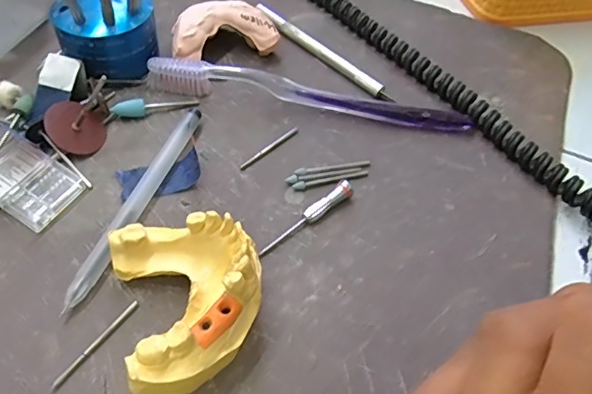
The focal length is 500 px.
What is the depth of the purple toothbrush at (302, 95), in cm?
29.0
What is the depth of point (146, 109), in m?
0.283
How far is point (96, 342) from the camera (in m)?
0.200
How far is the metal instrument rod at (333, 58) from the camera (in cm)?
32.6
